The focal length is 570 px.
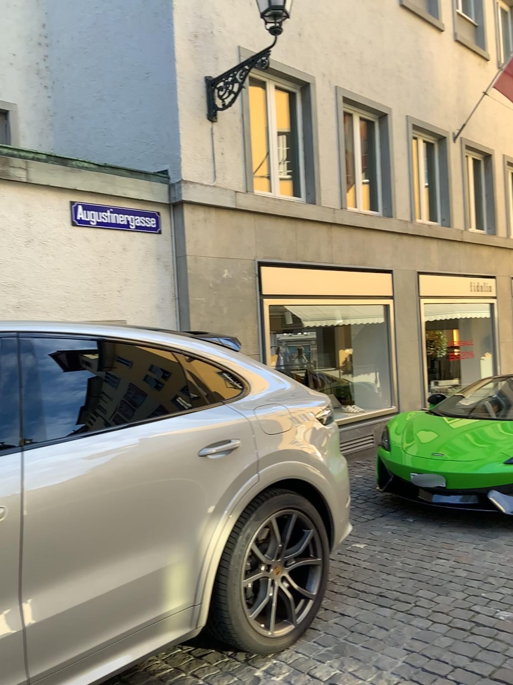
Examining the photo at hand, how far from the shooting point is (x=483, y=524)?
4.47m

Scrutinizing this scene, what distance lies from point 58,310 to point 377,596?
10.6 feet

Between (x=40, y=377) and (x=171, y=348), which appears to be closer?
(x=40, y=377)

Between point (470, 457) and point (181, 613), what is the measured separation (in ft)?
9.68

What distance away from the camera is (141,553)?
7.22 feet

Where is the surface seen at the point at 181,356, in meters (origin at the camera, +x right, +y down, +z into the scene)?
(-0.36, 0.10, 2.76)

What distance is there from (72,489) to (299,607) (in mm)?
1419

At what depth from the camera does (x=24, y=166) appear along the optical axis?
4.56m

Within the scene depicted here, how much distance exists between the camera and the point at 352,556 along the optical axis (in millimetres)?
3836

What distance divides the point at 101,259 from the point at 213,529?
3179 millimetres

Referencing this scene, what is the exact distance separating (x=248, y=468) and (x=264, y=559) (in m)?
0.50

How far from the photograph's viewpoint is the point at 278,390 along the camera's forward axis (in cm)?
300

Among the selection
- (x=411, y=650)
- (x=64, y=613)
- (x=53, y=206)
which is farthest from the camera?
(x=53, y=206)

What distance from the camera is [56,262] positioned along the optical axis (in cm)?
473

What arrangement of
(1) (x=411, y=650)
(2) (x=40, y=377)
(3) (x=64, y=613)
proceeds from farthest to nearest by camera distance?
(1) (x=411, y=650) > (2) (x=40, y=377) > (3) (x=64, y=613)

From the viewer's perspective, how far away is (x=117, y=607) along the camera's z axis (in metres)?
2.10

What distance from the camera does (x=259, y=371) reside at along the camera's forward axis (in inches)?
120

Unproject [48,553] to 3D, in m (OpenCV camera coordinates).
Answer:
(-0.70, 0.74, 1.94)

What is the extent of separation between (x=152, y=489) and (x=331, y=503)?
116 centimetres

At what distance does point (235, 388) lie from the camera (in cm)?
286

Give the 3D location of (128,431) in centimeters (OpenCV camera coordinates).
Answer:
(-50, 38, 226)
